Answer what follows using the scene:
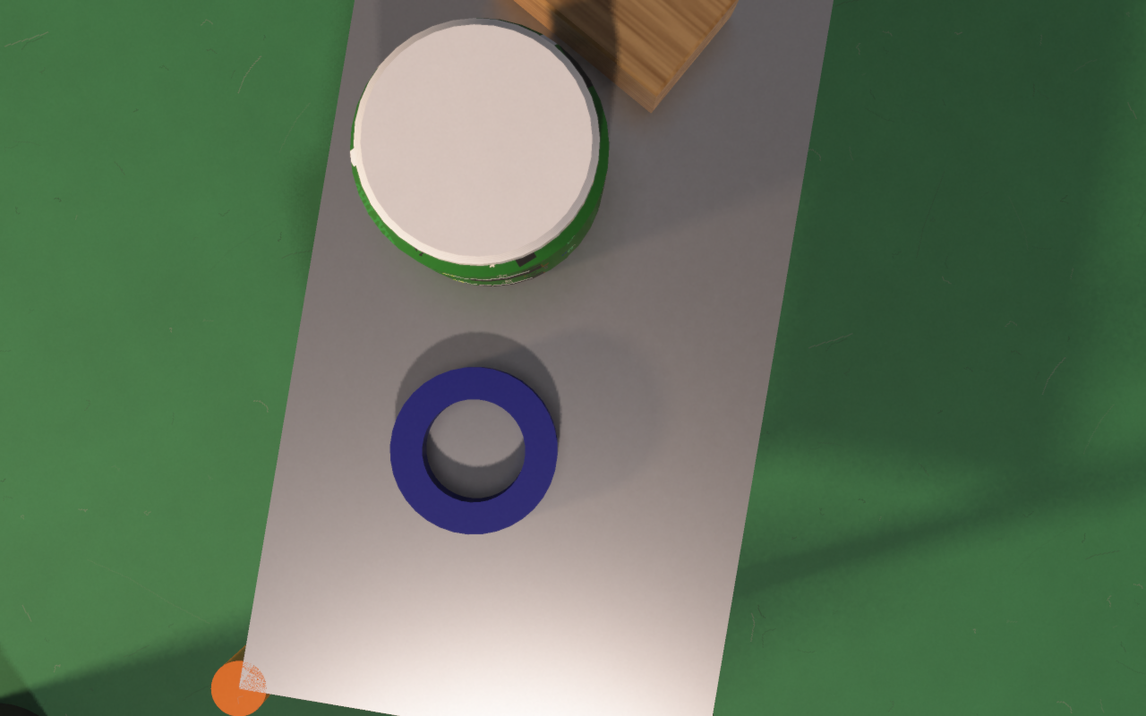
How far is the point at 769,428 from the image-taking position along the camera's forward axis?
1104mm

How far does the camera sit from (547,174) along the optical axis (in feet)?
1.855

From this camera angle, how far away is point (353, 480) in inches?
26.70

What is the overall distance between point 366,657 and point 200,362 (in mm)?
453

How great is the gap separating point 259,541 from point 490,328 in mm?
459

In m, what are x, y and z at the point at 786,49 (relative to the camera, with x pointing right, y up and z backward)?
(0.068, 0.098, -0.678)

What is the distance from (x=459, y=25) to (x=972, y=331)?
593mm

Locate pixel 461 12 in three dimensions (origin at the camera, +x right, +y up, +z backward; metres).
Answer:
(-0.036, 0.110, -0.678)

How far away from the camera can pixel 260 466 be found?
110.4cm

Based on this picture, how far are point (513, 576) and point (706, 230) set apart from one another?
0.415ft

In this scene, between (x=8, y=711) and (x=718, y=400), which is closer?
(x=718, y=400)

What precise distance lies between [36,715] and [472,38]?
0.651 m

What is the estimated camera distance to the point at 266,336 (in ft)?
3.619

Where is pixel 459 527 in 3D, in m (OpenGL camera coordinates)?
(-0.035, -0.053, -0.659)

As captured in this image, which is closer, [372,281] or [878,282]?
[372,281]

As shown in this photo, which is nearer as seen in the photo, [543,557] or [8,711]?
[543,557]

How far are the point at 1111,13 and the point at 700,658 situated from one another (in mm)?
559

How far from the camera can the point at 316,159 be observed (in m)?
1.103

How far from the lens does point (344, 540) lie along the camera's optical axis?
0.678m

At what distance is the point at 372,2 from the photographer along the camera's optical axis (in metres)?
0.678

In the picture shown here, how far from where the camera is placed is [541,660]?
2.226 feet
